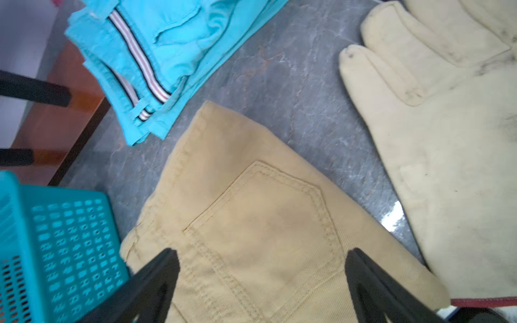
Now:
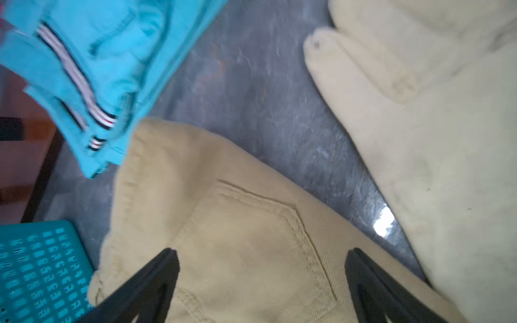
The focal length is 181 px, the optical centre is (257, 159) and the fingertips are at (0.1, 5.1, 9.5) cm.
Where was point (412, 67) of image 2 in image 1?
[421, 81]
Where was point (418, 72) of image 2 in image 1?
[425, 84]
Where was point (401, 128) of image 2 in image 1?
[409, 125]
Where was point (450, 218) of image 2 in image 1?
[441, 198]
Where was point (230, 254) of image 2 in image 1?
[258, 222]
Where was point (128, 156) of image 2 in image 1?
[191, 129]
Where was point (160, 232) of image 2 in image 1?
[202, 196]
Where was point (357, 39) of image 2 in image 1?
[381, 55]
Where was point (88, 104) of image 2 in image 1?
[149, 80]
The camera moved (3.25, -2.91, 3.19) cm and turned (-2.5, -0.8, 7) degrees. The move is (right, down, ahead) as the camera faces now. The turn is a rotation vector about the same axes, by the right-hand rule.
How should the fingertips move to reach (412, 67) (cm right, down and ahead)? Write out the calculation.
Same point in image 1: (421, 81)
Lens distortion: small
Corrected for the turn = (421, 81) rotated by (2.5, 0.8, -7) degrees = (418, 50)
Parallax in y = 50 - 67 = -17 px
Pixels from centre = 50 - 159 = -109 px
Depth = (focal length * move down - pixels from centre * move ahead) / parallax = (181 * (-2.91) - (-109) * 3.19) / (-17) = (-526.71 - (-347.71)) / (-17) = -179 / (-17) = 10.5 cm
Right of the camera ~ 9.0 cm
Down from the camera ~ -5.0 cm
From the fingertips = (right, down, depth) - fingertips = (9.0, -5.0, 10.5) - (0.1, 5.1, 9.5) = (8.9, -10.1, 1.0) cm
Would the fingertips close on that exact spot? no
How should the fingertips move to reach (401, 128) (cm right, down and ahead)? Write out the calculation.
Same point in image 1: (409, 125)
Lens distortion: small
Corrected for the turn = (409, 125) rotated by (2.5, 0.8, -7) degrees = (409, 97)
Parallax in y = 97 - 128 = -31 px
Pixels from centre = 97 - 159 = -62 px
Depth = (focal length * move down - pixels from centre * move ahead) / parallax = (181 * (-2.91) - (-62) * 3.19) / (-31) = (-526.71 - (-197.78)) / (-31) = -328.93 / (-31) = 10.6 cm
Right of the camera = (x - centre x) * depth / focal length = (401 - 257) * 10.6 / 181 = 8.4 cm
Down from the camera = (y - centre y) * depth / focal length = (128 - 159) * 10.6 / 181 = -1.8 cm
From the fingertips = (right, down, depth) - fingertips = (8.4, -1.8, 10.6) - (0.1, 5.1, 9.5) = (8.3, -6.9, 1.1) cm
Would the fingertips close on that exact spot? no
